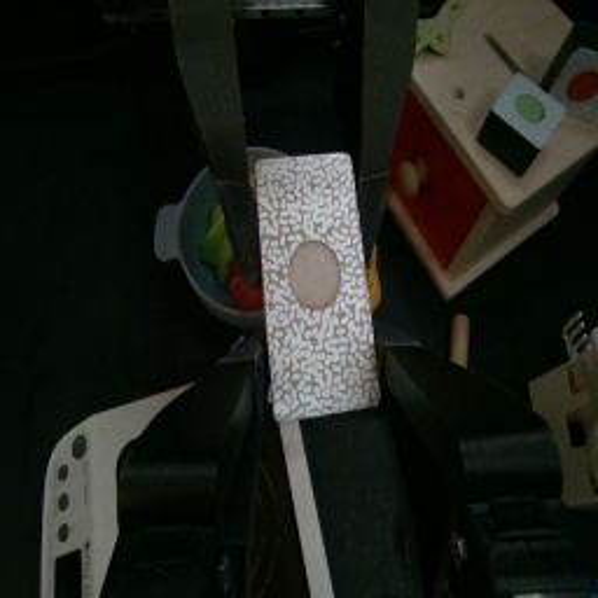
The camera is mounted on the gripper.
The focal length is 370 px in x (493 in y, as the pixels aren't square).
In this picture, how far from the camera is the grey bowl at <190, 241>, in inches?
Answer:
Maybe 12.3 in.
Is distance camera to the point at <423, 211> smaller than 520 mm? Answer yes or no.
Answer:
Yes.
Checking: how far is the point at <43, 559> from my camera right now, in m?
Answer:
Maybe 0.245 m.
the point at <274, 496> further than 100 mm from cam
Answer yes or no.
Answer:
Yes.
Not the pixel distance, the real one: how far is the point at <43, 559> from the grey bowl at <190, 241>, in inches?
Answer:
It's about 7.8 in.
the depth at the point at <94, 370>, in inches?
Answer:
Close to 12.1 in.
